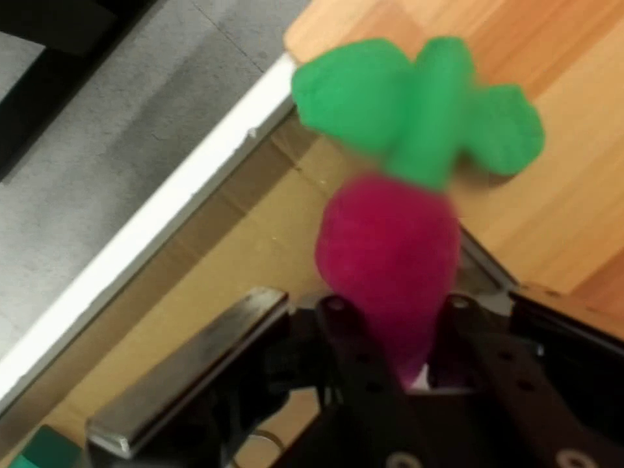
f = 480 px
point (265,144) camera depth (cm):
25.3
point (152,338) observed depth (cm):
29.0
closer: point (207,49) or point (528,444):
point (528,444)
distance camera to point (4,197) (cm):
77.4
point (175,164) observed depth (cm):
75.5
